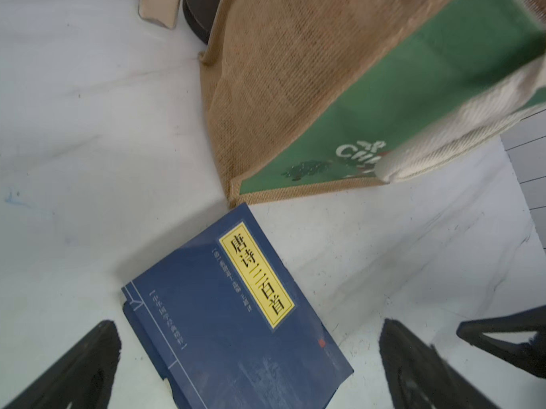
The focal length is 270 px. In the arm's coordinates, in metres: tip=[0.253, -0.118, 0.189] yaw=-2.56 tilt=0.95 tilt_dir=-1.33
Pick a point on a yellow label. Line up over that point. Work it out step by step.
Yellow label: pixel (258, 276)
Spot straight below the gripper: (172, 316)
Offset right in the image ≈ 0.078 m
Offset up in the image ≈ 0.031 m
Image right, in the arm's axes = (cos(yaw), sin(yaw)) = (cos(-2.56), sin(-2.56)) = (-0.836, -0.549)
Image up, in the arm's axes = (-sin(yaw), cos(yaw)) = (0.549, -0.836)
Move = offset right · image right + offset up · image up = 0.078 · (-0.836, -0.549) + 0.031 · (0.549, -0.836) = (-0.048, -0.069) m
New position = tip + move = (0.253, -0.118) + (-0.048, -0.069) = (0.205, -0.187) m
Length of the move = √((-0.048)² + (-0.069)²) = 0.084 m
Already lined up (within 0.02 m)? 0.084 ≥ 0.02, so no
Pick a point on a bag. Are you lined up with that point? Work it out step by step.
Bag: pixel (380, 54)
Spot straight below the gripper: (172, 316)
Offset right in the image ≈ 0.046 m
Offset up in the image ≈ 0.103 m
Image right, in the arm's axes = (cos(yaw), sin(yaw)) = (cos(-2.56), sin(-2.56)) = (-0.836, -0.549)
Image up, in the arm's axes = (-sin(yaw), cos(yaw)) = (0.549, -0.836)
Move = offset right · image right + offset up · image up = 0.046 · (-0.836, -0.549) + 0.103 · (0.549, -0.836) = (0.018, -0.111) m
New position = tip + move = (0.253, -0.118) + (0.018, -0.111) = (0.271, -0.229) m
Length of the move = √(0.018² + (-0.111)²) = 0.112 m
Lined up (within 0.02 m)? 0.112 ≥ 0.02, so no
